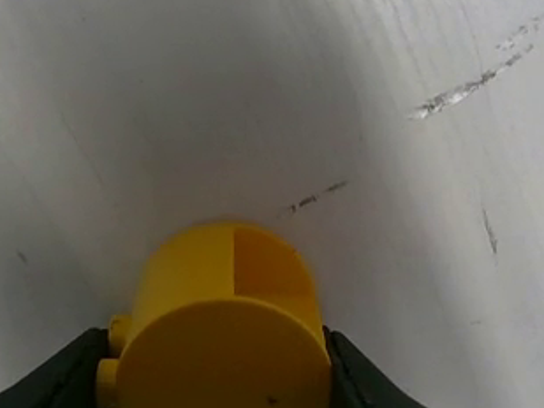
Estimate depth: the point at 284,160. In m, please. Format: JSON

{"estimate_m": 0.138}

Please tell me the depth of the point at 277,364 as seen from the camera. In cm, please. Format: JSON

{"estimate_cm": 11.5}

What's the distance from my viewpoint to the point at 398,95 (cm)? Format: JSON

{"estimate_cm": 13.5}

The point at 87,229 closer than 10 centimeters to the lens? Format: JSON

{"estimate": false}

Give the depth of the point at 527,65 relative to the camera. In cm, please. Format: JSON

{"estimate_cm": 13.5}

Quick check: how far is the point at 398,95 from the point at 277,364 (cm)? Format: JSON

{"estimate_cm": 5.7}

